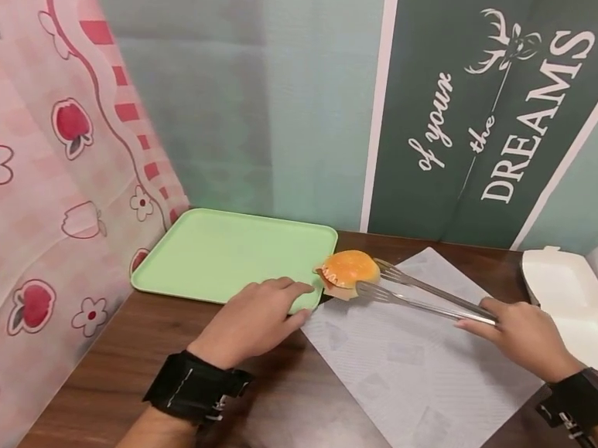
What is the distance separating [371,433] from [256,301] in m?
0.231

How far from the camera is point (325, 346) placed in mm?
514

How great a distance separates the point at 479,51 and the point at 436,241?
1.230 feet

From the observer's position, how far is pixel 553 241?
590 mm

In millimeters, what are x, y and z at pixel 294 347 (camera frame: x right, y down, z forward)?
(-5, 199, 516)

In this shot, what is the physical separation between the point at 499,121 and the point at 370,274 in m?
0.317

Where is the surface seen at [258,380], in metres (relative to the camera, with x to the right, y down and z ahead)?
(-0.054, 0.235, 0.489)

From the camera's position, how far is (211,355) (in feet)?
1.190

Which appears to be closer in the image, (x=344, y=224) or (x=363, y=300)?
(x=363, y=300)

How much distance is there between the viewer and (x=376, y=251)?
2.226 feet

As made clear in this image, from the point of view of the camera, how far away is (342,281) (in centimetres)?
52.4

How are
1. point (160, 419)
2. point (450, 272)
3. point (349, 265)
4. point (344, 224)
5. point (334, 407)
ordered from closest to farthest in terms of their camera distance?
point (160, 419), point (334, 407), point (349, 265), point (450, 272), point (344, 224)

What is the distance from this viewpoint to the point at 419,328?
52.7cm

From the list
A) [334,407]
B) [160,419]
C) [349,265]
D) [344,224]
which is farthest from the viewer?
[344,224]

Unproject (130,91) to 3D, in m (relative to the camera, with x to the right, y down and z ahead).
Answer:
(-0.234, -0.206, 0.564)

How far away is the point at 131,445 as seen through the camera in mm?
338

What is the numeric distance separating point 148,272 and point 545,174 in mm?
671

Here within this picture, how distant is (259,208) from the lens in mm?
714

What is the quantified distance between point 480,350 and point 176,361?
413 millimetres

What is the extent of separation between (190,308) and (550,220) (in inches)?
24.89

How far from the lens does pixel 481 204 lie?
596 mm

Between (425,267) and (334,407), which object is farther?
(425,267)

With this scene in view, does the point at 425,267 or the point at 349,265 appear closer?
the point at 349,265
